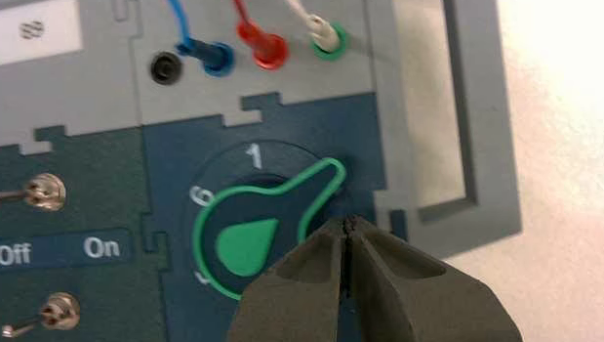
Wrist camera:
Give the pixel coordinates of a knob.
column 251, row 239

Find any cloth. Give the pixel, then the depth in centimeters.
cloth not found

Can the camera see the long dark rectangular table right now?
no

